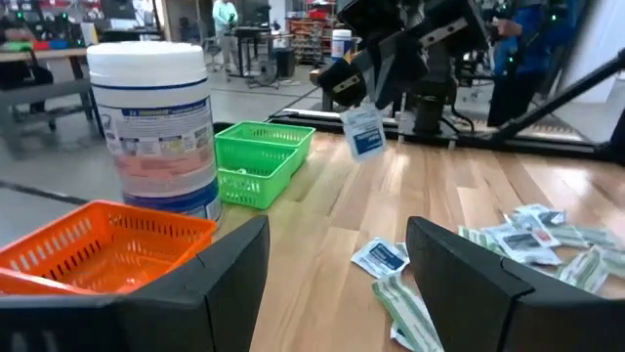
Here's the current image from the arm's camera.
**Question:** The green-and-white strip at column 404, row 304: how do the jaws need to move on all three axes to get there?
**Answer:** 7.4 cm right, 15.5 cm down, 14.1 cm forward

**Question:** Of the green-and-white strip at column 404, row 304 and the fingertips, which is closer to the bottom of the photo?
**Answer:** the green-and-white strip at column 404, row 304

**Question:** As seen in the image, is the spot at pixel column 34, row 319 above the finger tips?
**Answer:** no

